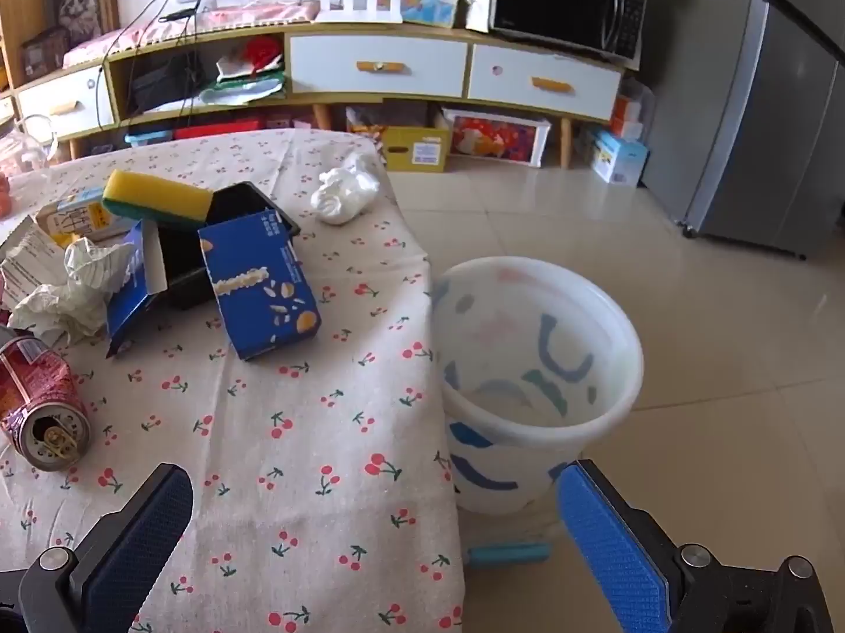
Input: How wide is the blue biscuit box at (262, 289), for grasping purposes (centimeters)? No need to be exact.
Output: 6 cm
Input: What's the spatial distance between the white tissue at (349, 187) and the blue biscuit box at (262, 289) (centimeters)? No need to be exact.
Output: 19 cm
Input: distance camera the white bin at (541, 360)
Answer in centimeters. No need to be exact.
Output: 43 cm
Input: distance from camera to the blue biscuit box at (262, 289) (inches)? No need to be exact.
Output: 10 in
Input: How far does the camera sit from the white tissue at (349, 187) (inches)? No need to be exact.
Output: 16 in
